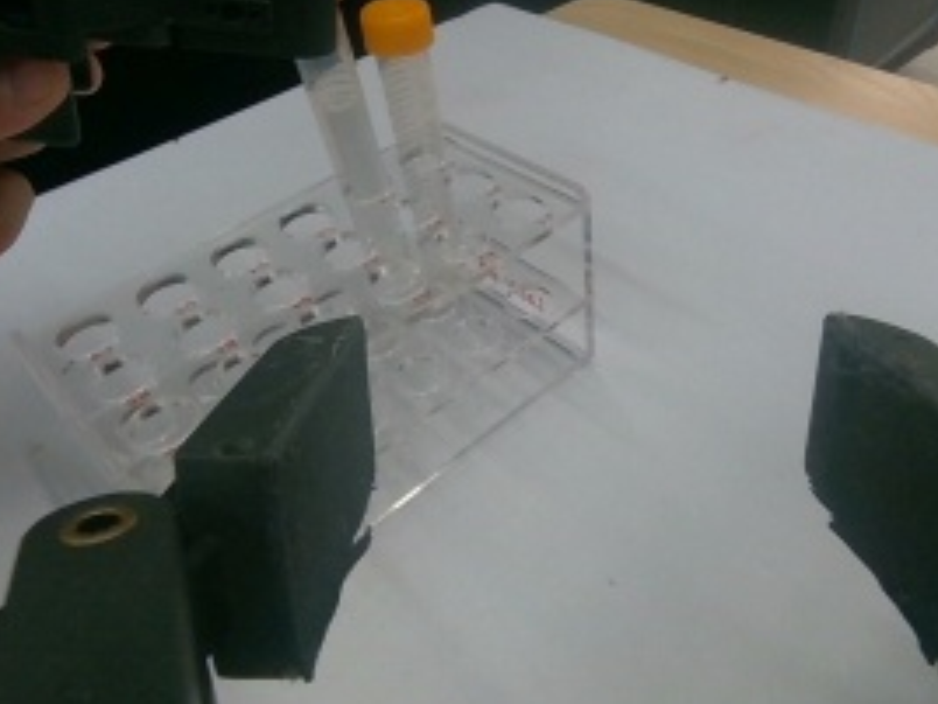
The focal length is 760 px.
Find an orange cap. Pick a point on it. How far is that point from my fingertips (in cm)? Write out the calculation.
Where the fingertips would meet: pixel (598, 422), depth ~ 11.2 cm
Orange cap: pixel (397, 15), depth ~ 22.1 cm
Forward = object depth - fingertip depth = 22.1 - 11.2 = 10.9 cm
Right of the fingertips ~ -5.0 cm
Down from the fingertips ~ -11.2 cm
Straight-line distance = sqrt(forward**2 + right**2 + down**2) = sqrt(10.9**2 + (-5.0)**2 + (-11.2)**2) = 16.4 cm
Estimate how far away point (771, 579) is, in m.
0.220
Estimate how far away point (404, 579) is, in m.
0.228
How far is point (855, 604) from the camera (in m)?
0.212
